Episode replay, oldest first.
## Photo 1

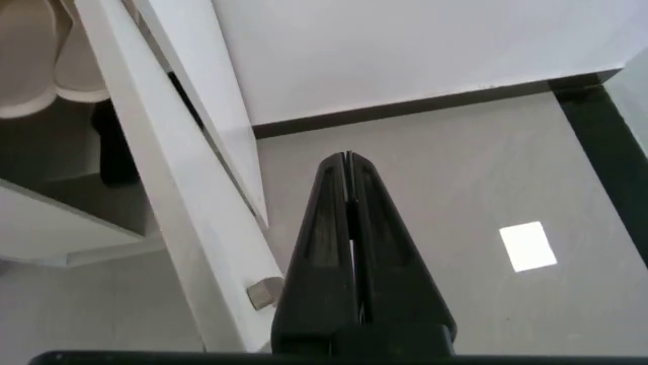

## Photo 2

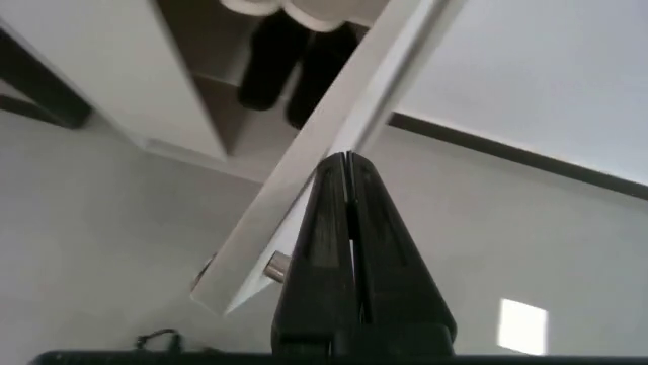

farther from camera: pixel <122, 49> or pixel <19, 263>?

pixel <19, 263>

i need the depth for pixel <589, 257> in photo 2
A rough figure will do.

95 cm

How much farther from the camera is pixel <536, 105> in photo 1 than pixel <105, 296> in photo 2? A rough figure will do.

22 cm

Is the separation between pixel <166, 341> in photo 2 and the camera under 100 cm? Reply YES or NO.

YES

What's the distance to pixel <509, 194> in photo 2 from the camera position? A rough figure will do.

97 cm

